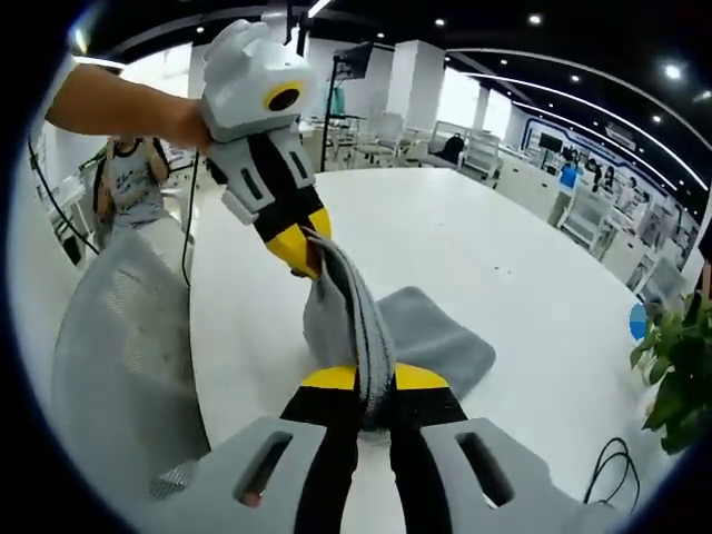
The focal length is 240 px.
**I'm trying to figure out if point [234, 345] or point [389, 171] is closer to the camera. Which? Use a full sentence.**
Of point [234, 345] and point [389, 171], nearest the camera position is point [234, 345].

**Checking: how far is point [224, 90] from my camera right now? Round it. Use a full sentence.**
Point [224, 90] lies at roughly 10 centimeters from the camera.

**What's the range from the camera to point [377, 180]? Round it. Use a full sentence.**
From the viewpoint of this photo, point [377, 180] is 85 centimeters away.

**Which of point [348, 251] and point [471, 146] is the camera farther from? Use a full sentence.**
Of point [348, 251] and point [471, 146], the more remote from the camera is point [471, 146].

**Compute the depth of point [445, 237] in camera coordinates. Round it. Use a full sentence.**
The estimated depth of point [445, 237] from the camera is 56 centimeters.

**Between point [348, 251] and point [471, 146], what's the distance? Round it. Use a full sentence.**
Measured in 3D, the distance from point [348, 251] to point [471, 146] is 286 centimeters.

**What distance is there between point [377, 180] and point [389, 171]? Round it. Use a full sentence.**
The 3D distance between point [377, 180] and point [389, 171] comes to 16 centimeters.

